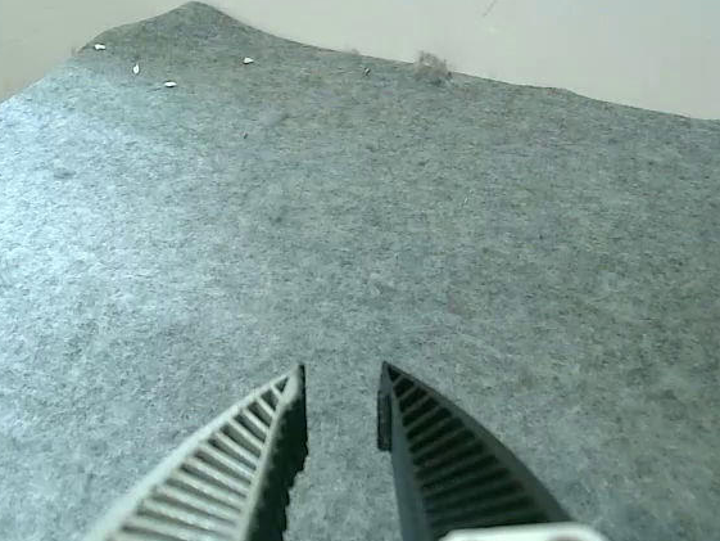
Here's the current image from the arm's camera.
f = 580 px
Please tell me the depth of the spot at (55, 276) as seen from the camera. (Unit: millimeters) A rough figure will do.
About 345 millimetres.
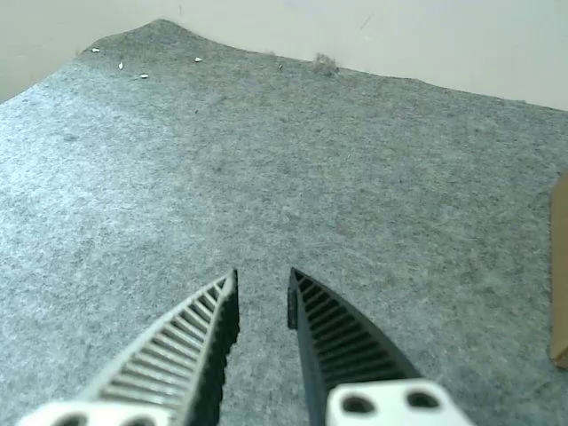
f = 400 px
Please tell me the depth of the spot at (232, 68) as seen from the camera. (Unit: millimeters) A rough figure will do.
About 511 millimetres.
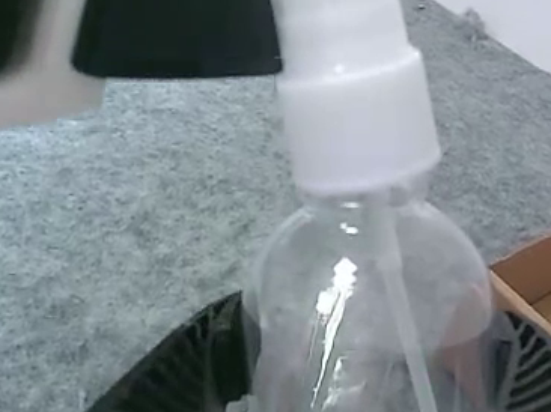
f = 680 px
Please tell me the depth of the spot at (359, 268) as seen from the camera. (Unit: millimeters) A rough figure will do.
About 111 millimetres.
